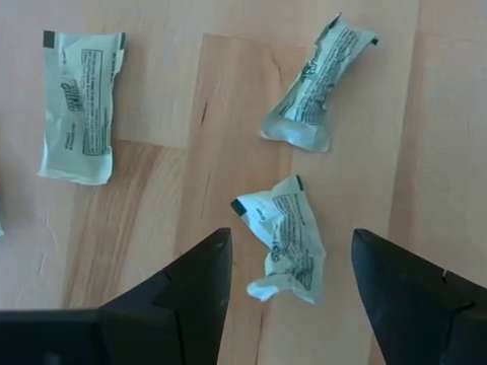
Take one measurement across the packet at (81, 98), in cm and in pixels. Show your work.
Physical size ≈ 6.1 cm
Edges: (78, 182), (84, 34)
Apparent size = √((84 - 78)² + (182 - 34)²) = 148 px
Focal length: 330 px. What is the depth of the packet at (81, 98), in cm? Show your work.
Depth = focal length × physical size / apparent size = 330 × 6.1 / 148 = 13.6 cm
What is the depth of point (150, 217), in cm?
13.7
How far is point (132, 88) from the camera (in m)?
0.136
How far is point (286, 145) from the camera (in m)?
0.138
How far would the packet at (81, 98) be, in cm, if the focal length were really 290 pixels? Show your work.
Depth = focal length × physical size / apparent size = 290 × 6.1 / 148 = 12.0 cm
